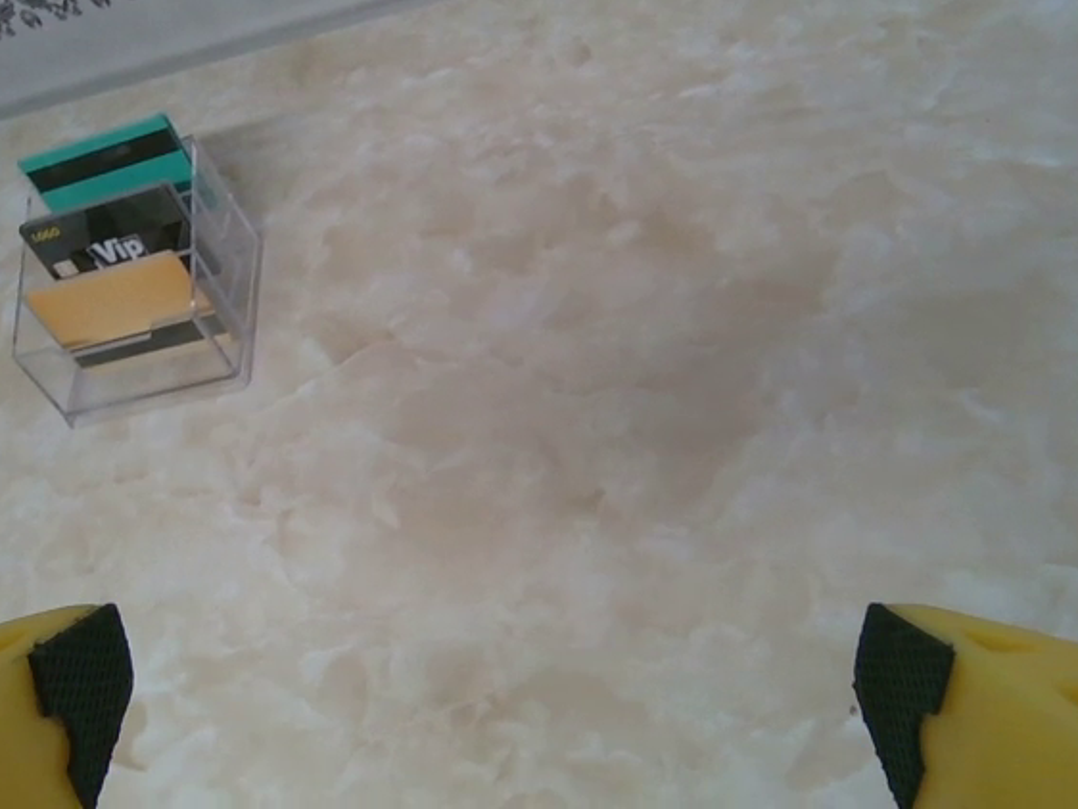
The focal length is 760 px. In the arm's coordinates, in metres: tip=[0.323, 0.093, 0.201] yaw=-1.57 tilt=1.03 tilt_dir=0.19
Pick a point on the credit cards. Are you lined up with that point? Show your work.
Credit cards: at (116, 242)
Spot straight below the gripper: (661, 751)
Offset right in the image ≈ -0.239 m
Offset up in the image ≈ 0.231 m
Image right, in the arm's axes = (cos(yaw), sin(yaw)) = (cos(-1.57), sin(-1.57)) = (0.001, -1.000)
Image up, in the arm's axes = (-sin(yaw), cos(yaw)) = (1.000, 0.001)
Move = offset right · image right + offset up · image up = -0.239 · (0.001, -1.000) + 0.231 · (1.000, 0.001) = (0.231, 0.239) m
Target = tip + move = (0.323, 0.093) + (0.231, 0.239) = (0.554, 0.332) m
Length of the move = √(0.231² + 0.239²) = 0.332 m
Lined up (within 0.02 m)? 0.332 ≥ 0.02, so no
